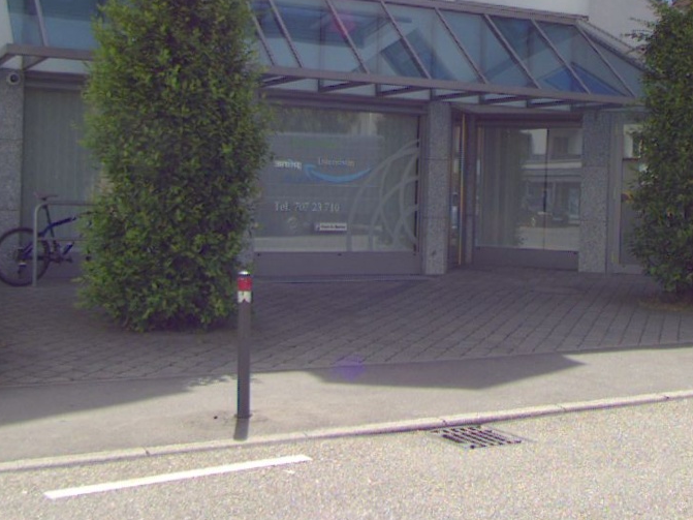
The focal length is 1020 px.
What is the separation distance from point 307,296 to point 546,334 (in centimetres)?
276

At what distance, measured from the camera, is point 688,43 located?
12062mm

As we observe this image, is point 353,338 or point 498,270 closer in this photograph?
point 353,338

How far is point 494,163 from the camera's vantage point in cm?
1680

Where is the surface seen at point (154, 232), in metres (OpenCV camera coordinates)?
(-1.73, -0.25, 9.19)

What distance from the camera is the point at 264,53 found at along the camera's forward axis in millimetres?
11727

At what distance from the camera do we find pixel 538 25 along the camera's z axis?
1529cm

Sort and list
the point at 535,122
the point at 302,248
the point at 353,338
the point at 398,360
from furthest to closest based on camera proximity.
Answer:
the point at 535,122 > the point at 302,248 > the point at 353,338 > the point at 398,360

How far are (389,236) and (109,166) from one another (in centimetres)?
613

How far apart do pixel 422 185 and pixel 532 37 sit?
280 centimetres

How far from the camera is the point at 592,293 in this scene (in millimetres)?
12560

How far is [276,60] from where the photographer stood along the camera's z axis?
11.7 m

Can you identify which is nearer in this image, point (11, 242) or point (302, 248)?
point (11, 242)

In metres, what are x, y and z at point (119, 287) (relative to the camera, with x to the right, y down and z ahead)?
(-2.06, 0.24, 9.25)

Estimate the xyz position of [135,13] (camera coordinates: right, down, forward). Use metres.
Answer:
(-1.91, -2.14, 9.08)

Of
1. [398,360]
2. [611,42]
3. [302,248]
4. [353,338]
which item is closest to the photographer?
[398,360]

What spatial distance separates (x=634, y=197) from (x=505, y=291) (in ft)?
6.57

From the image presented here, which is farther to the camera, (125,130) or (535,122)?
(535,122)

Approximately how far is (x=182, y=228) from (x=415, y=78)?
459cm

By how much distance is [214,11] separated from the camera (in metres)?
9.17

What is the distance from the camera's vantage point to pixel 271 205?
45.7 ft

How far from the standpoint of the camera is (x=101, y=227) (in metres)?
9.36

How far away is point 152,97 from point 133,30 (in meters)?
0.66
